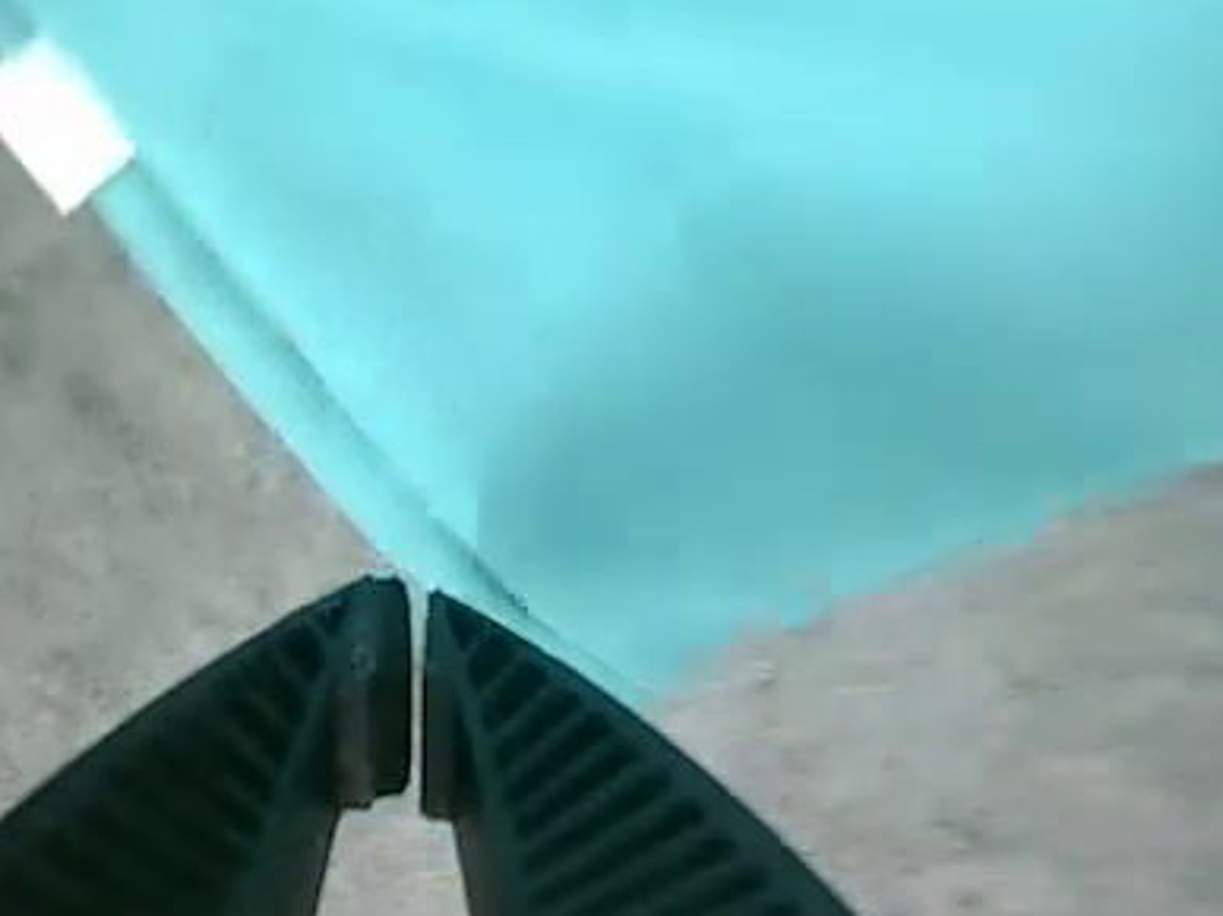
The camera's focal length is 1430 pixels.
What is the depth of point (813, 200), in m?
0.156
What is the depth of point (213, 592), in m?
0.198
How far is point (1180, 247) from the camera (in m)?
0.155
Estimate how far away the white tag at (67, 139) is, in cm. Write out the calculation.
Physical size ≈ 1.7 cm
Endpoints: (0, 57), (104, 184)
Size in pixels = √((104 − 0)² + (184 − 57)²) = 164 px
Depth = focal length × physical size ÷ size in pixels = 1430 × 1.7 ÷ 164 = 14.8 cm
